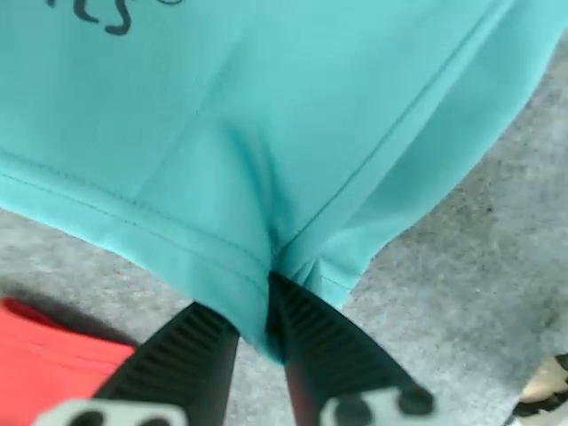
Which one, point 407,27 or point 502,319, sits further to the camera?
point 502,319

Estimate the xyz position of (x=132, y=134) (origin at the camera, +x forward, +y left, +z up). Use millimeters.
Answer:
(125, 46, 25)

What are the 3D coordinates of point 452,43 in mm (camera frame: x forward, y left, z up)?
(121, -51, 51)

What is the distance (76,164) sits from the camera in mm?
124

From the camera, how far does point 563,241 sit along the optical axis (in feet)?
0.588

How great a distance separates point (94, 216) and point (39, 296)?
59mm

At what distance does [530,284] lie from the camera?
189mm

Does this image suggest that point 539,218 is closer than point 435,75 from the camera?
No

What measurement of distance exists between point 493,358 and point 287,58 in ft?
0.612

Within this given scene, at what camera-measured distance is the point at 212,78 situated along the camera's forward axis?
12.2 cm

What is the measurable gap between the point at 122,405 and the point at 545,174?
0.553 ft

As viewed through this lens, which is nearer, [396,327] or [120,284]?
[120,284]

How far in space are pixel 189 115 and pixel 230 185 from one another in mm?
25

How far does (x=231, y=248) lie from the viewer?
124 mm

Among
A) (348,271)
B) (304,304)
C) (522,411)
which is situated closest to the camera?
(304,304)

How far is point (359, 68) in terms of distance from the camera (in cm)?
12.3

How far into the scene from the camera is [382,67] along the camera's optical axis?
123mm

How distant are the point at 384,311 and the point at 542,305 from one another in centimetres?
8.1

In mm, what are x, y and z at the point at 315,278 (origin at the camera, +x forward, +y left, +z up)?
(144, -12, -23)

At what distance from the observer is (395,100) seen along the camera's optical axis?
12.6 cm

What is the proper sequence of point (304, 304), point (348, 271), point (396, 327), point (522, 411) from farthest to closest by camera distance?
point (522, 411)
point (396, 327)
point (348, 271)
point (304, 304)

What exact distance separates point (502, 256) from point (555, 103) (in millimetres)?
67

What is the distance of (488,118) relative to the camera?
0.131 m
